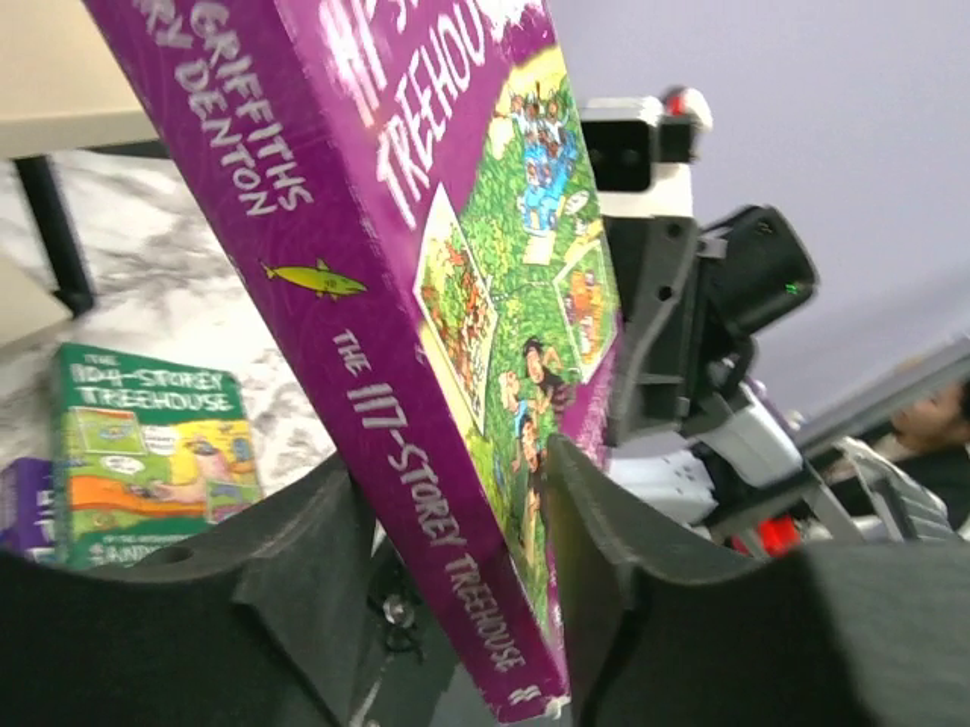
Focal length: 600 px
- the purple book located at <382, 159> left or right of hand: Left
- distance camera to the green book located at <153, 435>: 41.3 centimetres
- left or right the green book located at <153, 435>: Left
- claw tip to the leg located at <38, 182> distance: 44.0 centimetres
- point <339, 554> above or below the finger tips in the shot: Below
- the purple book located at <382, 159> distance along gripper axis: 0.6 centimetres
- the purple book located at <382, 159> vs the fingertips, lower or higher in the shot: Higher
